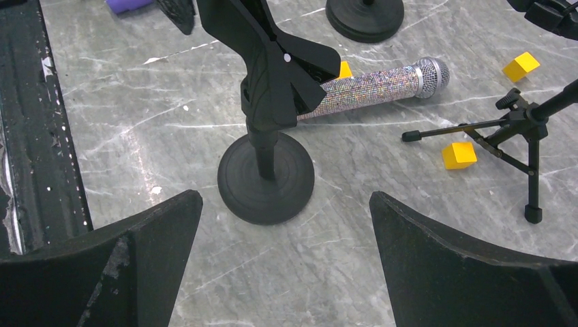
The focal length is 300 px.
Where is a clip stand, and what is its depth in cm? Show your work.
Location: (366, 20)
Endpoints: (329, 21), (402, 21)
Size in pixels = 402 − 329 = 73 px
Real size ≈ 10.4 cm
Distance from the camera = focal length × real size ÷ size in pixels = 300 × 10.4 ÷ 73 = 42.7 cm
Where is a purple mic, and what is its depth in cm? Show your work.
Location: (378, 88)
Endpoints: (369, 73), (375, 104)
Size in pixels = √((375 − 369)² + (104 − 73)²) = 32 px
Real size ≈ 3.7 cm
Distance from the camera = focal length × real size ÷ size in pixels = 300 × 3.7 ÷ 32 = 34.7 cm
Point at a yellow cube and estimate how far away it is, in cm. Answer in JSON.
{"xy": [524, 64], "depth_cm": 39.6}
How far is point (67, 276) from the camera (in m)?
0.066
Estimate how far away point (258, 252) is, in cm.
31.5
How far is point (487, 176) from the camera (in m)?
0.363
